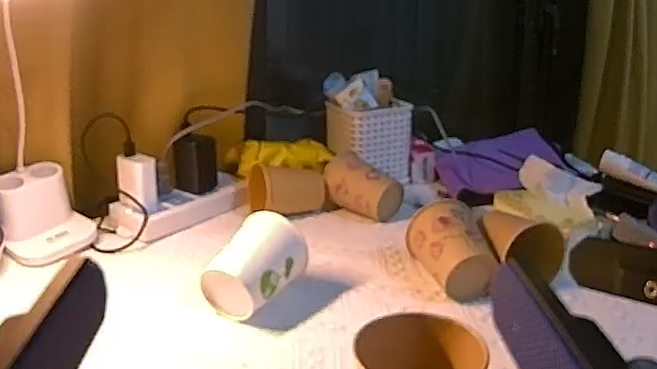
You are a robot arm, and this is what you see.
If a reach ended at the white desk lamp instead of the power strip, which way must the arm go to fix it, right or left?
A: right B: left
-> A
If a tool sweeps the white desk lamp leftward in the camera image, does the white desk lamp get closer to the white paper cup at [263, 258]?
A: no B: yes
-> A
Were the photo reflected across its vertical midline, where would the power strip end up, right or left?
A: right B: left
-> A
